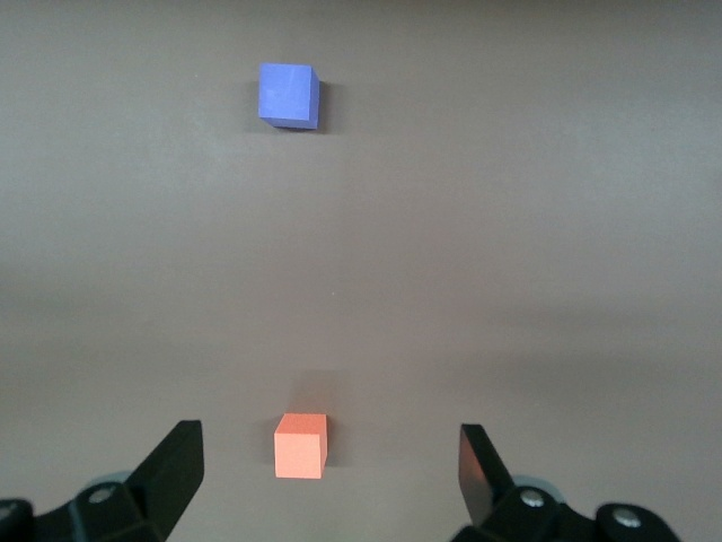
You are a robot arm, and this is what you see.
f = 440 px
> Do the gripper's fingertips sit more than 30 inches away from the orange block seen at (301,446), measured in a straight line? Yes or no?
no
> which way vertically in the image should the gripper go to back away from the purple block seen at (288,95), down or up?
down
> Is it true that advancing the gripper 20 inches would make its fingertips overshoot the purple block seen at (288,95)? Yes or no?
yes
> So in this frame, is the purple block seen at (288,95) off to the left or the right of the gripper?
left
